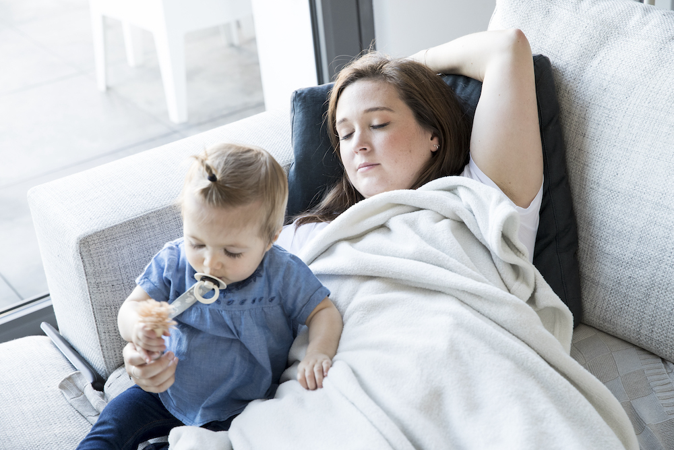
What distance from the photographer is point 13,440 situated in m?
1.16

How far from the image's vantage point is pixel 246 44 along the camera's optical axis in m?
2.34

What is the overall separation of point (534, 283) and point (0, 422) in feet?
3.57

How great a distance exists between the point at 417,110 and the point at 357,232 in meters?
0.33

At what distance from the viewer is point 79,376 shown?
134cm

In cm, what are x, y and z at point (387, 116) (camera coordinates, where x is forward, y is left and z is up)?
(128, -11, 23)

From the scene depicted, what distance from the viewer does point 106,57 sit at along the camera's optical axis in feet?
6.81

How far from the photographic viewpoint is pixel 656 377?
116 cm

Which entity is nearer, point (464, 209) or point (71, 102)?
point (464, 209)

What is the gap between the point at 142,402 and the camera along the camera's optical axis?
109 centimetres

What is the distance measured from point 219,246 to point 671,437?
2.86ft

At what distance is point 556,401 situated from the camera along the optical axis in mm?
926

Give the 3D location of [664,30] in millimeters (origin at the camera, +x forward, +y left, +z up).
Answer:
(1171, -645, 384)

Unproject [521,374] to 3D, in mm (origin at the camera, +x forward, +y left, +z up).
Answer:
(930, -288, -233)

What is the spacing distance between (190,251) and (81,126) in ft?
4.51

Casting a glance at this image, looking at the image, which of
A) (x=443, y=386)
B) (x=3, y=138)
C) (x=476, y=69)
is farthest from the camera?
(x=3, y=138)

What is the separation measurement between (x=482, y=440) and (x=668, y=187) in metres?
0.59

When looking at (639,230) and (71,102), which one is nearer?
(639,230)

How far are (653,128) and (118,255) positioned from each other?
1.09m

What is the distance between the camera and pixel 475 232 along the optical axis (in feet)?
3.65

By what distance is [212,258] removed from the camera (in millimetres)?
934

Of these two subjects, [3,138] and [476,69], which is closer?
[476,69]

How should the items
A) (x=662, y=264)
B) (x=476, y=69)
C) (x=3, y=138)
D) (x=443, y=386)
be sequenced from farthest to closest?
1. (x=3, y=138)
2. (x=476, y=69)
3. (x=662, y=264)
4. (x=443, y=386)
